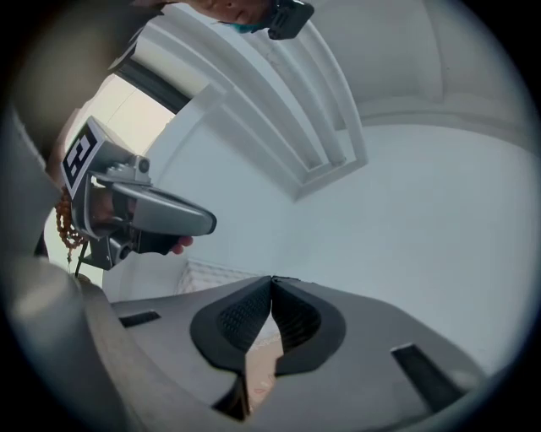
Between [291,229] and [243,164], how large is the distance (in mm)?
644

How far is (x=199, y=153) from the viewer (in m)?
0.615

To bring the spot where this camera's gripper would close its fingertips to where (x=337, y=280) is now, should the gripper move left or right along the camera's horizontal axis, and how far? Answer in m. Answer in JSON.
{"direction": "right", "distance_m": 0.411}

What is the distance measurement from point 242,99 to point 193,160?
547mm

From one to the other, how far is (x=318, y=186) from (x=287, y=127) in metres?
0.572

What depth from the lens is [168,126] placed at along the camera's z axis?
0.444m

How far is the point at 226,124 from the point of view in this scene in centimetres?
66.9

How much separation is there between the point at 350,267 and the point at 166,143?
3.910 feet

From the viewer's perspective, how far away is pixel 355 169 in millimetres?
907

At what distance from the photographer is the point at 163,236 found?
0.419 feet

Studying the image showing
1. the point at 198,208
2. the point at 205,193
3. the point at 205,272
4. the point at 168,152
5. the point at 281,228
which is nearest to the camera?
the point at 198,208

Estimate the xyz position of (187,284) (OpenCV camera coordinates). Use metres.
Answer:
(-0.397, 0.337, 0.498)

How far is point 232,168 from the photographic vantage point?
755 mm

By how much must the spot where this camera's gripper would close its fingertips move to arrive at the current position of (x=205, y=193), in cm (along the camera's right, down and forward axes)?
(-36.4, -17.1, 57.2)

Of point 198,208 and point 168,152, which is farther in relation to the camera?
point 168,152

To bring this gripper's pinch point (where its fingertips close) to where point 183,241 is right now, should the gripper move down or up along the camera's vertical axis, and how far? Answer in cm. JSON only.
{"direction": "up", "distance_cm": 2.0}

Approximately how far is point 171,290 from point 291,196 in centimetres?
115.2

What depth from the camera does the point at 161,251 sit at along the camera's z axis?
5.28 inches

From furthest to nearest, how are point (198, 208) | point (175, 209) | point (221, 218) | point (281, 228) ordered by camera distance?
point (281, 228)
point (221, 218)
point (198, 208)
point (175, 209)

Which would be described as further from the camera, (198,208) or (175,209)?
(198,208)

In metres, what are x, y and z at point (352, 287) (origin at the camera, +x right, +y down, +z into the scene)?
(0.468, 0.418, 0.595)

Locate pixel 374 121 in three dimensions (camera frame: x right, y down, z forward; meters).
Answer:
(1.260, -1.128, 1.094)

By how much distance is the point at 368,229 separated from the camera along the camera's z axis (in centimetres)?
67.9

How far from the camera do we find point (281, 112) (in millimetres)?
816

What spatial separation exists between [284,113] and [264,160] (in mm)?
409

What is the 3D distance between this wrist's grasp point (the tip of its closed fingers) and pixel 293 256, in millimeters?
903

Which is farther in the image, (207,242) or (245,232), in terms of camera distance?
(245,232)
